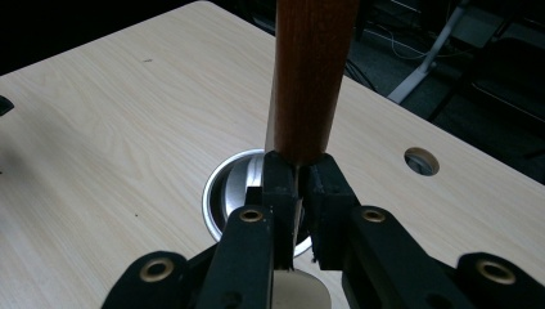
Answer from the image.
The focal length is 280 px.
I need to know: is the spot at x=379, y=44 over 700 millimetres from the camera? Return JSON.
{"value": true}
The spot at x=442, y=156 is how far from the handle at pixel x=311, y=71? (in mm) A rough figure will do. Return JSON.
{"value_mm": 401}
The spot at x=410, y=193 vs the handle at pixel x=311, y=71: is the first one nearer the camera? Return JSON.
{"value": false}
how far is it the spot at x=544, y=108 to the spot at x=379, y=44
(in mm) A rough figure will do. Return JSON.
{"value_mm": 1036}
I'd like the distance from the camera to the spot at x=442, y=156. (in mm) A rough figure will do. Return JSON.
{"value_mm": 400}
